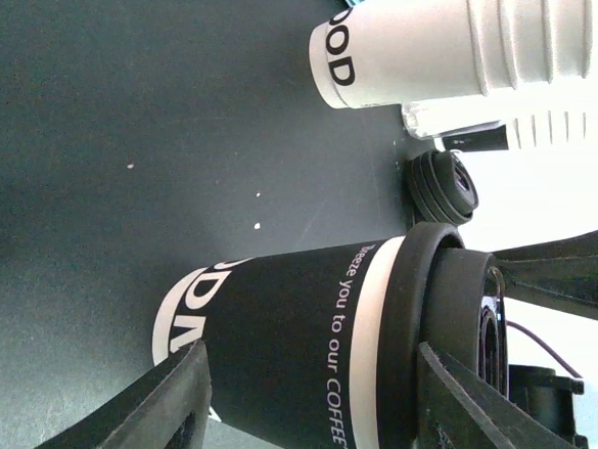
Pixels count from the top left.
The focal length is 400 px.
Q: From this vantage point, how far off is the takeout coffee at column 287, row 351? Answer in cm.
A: The camera is separated from the takeout coffee at column 287, row 351 by 11.2 centimetres.
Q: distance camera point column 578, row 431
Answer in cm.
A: The distance from the camera to point column 578, row 431 is 34.5 centimetres.
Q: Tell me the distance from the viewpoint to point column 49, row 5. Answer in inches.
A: Relative to the camera, point column 49, row 5 sits at a depth of 5.4 inches.
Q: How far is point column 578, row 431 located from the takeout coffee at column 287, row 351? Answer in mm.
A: Measured point to point, point column 578, row 431 and the takeout coffee at column 287, row 351 are 374 millimetres apart.
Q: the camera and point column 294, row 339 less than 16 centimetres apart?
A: Yes.
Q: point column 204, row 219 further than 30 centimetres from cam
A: No.
